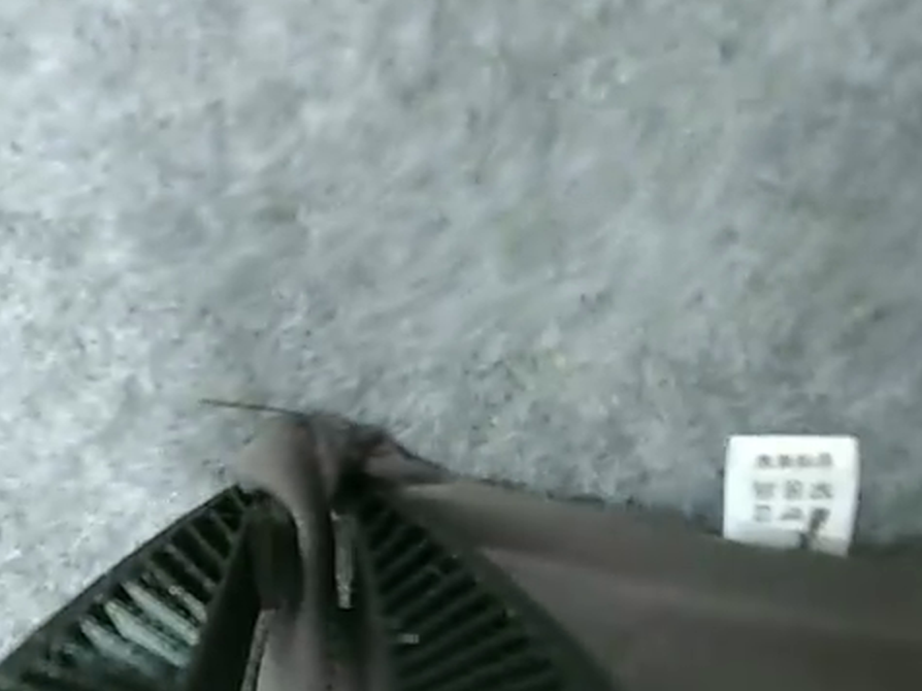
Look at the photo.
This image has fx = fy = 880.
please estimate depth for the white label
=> 4.5 inches
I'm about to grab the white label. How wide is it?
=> 0.7 inches
